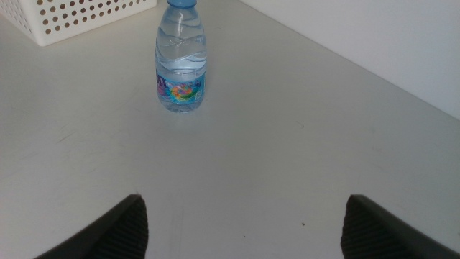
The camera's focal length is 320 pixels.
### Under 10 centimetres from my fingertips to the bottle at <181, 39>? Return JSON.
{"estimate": false}

